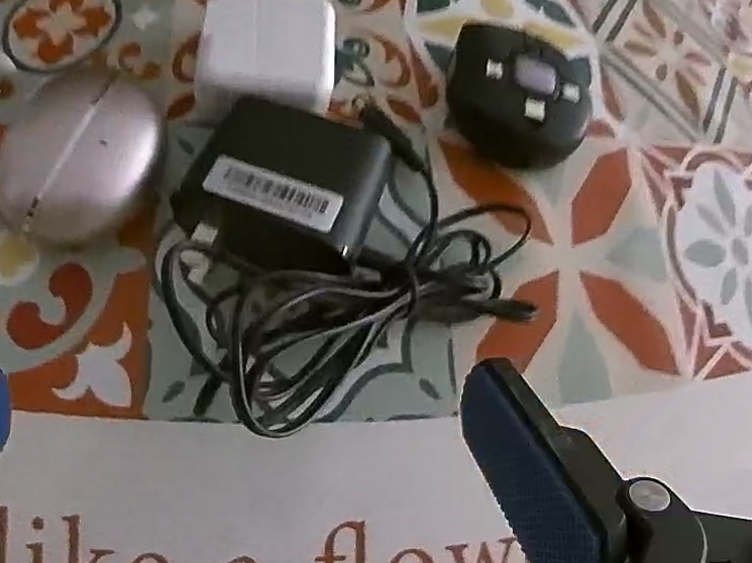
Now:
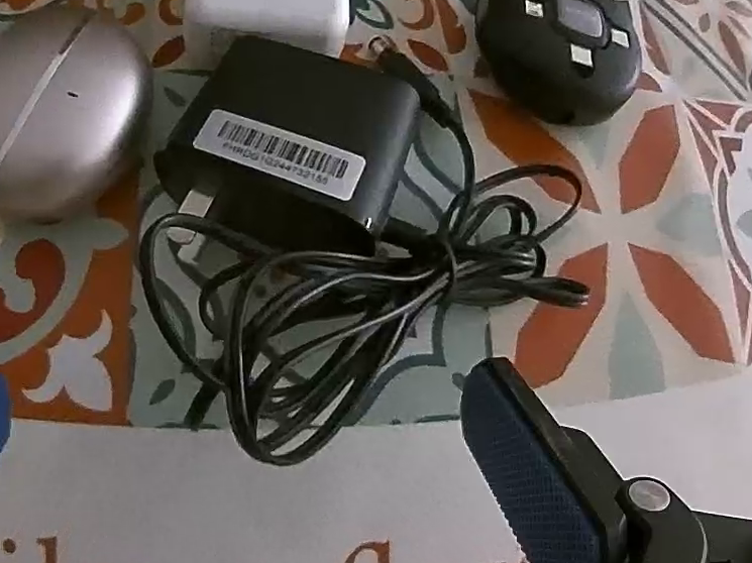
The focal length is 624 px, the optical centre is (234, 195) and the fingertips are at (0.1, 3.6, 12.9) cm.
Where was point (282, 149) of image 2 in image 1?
[275, 190]
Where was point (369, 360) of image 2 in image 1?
[343, 364]
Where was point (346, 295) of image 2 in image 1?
[327, 310]
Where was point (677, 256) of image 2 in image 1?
[625, 282]
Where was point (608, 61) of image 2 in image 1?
[559, 113]
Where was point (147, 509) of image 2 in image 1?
[159, 490]
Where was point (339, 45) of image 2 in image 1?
[325, 104]
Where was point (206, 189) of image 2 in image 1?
[212, 222]
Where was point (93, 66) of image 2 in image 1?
[119, 119]
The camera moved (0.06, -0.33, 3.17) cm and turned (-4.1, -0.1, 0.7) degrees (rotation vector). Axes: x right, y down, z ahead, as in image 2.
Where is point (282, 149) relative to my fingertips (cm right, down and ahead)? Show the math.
Same point in image 1: (275, 190)
Lens distortion: small
With the camera's turn undone = (275, 190) rotated by (4.1, 0.1, -0.7) degrees = (276, 145)
Disparity in x = 276 - 282 = -6 px, too small to triangulate
Estimated depth: about 13.7 cm
Right of the camera = (x - centre x) * depth / focal length = (282 - 234) * 13.7 / 624 = 1.1 cm
Down from the camera = (y - centre y) * depth / focal length = (149 - 195) * 13.7 / 624 = -1.0 cm
Offset = (right, down, depth) - fingertips = (1.1, -1.0, 13.7) - (0.1, 3.6, 12.9) = (1.0, -4.6, 0.8) cm
Between the fingers? no
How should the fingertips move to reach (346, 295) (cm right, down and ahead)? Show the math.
Same point in image 1: (327, 310)
Lens distortion: small
With the camera's turn undone = (327, 310) rotated by (4.1, 0.1, -0.7) degrees = (328, 263)
Disparity in y = 263 - 295 = -32 px
Pixels from centre = 263 - 195 = 68 px
Depth = (focal length * move down - pixels from centre * move ahead) / disparity = (624 * (-0.33) - 68 * 3.17) / (-32) = (-205.92 - 215.56) / (-32) = -421.48 / (-32) = 13.2 cm
Right of the camera = (x - centre x) * depth / focal length = (346 - 234) * 13.2 / 624 = 2.4 cm
Down from the camera = (y - centre y) * depth / focal length = (295 - 195) * 13.2 / 624 = 2.1 cm
Offset = (right, down, depth) - fingertips = (2.4, 2.1, 13.2) - (0.1, 3.6, 12.9) = (2.3, -1.5, 0.3) cm
Between the fingers? maybe
